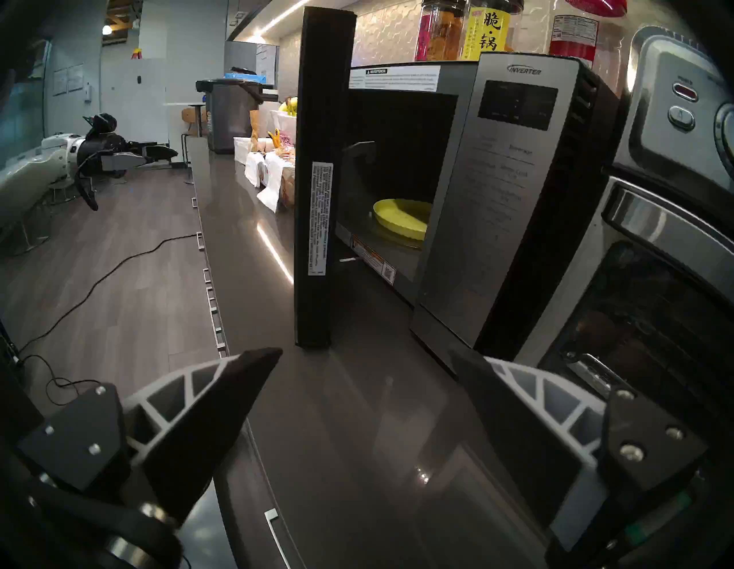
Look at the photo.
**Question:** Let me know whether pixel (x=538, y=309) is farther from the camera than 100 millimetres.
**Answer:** Yep

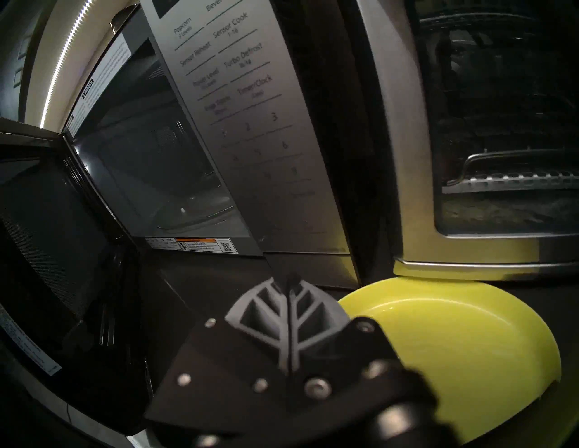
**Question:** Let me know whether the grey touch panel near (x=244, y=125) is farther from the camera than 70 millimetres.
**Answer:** Yep

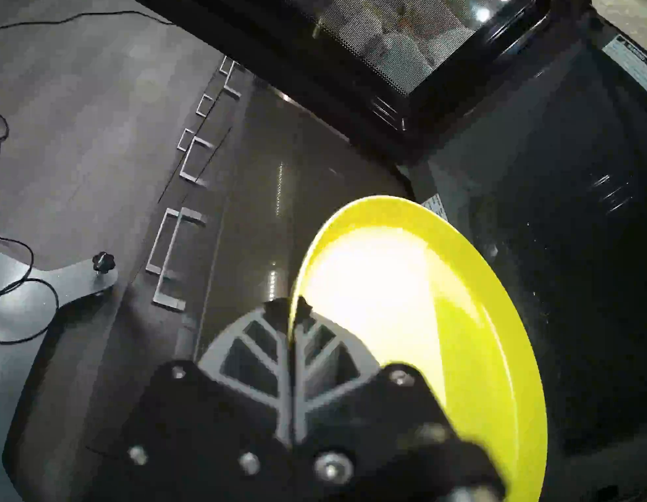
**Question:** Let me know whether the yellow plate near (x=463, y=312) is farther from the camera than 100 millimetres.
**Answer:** Yep

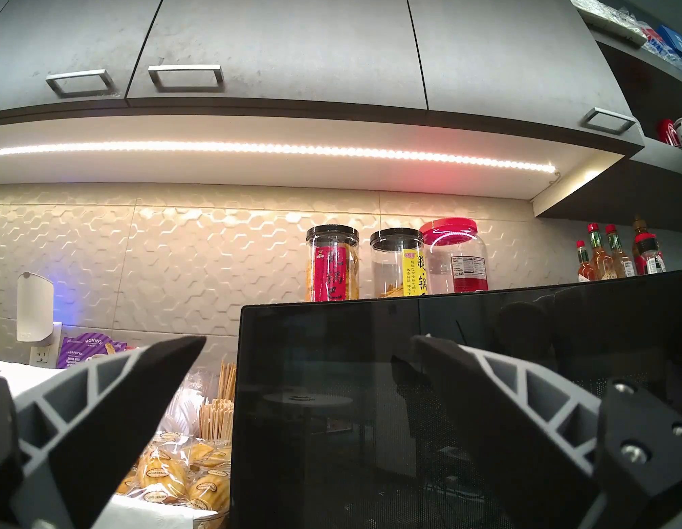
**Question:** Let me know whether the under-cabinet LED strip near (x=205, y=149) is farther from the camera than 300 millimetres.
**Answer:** Yep

